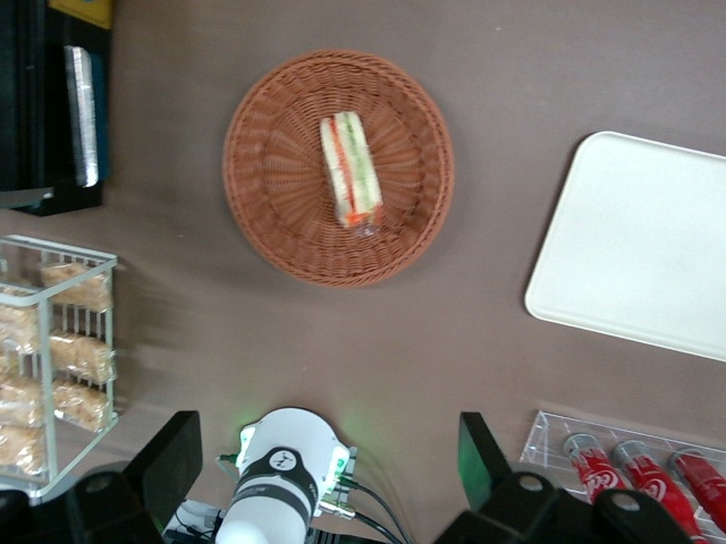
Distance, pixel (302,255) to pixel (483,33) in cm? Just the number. 36.7
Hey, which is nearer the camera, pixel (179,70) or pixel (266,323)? pixel (179,70)
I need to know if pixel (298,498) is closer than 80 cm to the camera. yes
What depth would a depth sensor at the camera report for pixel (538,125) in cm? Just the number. 56.4
